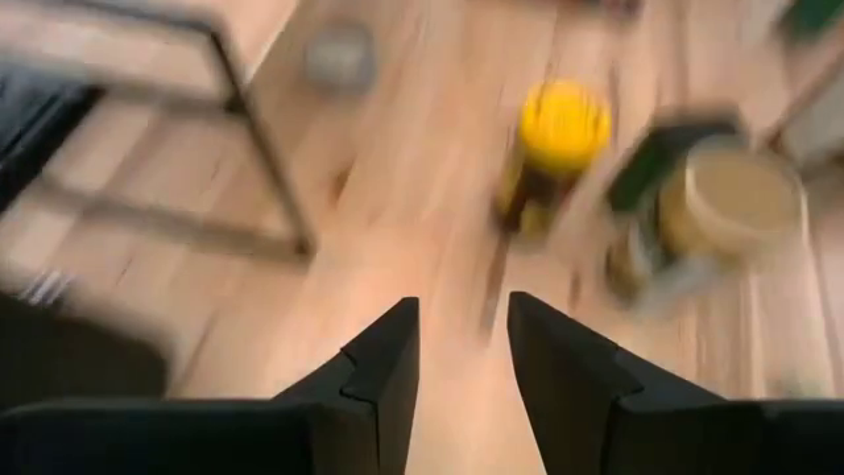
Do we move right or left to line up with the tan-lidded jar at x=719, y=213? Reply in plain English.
Measured against the claw, the tan-lidded jar at x=719, y=213 lies right.
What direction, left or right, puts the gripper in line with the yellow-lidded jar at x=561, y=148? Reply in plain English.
To grasp the yellow-lidded jar at x=561, y=148, the jaws have to slide right.
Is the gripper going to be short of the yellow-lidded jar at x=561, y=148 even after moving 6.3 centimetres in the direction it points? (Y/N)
Y
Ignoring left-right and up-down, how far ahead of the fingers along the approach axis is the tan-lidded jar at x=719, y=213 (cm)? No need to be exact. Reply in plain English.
Ignoring sideways offset, the tan-lidded jar at x=719, y=213 is ahead of the fingertips along the approach axis by 9 centimetres.
